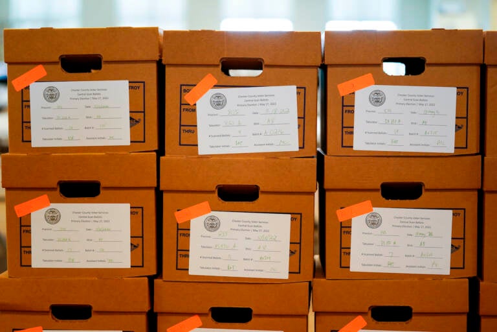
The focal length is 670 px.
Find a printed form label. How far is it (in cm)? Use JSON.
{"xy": [405, 118], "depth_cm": 135.3}
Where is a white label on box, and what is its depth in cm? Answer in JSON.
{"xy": [402, 241], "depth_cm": 136.7}
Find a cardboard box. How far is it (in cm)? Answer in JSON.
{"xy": [409, 177], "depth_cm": 136.6}
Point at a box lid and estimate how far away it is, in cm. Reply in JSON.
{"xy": [400, 172], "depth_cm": 136.6}
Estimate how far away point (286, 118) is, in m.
1.353
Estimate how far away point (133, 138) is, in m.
1.368
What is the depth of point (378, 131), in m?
1.357
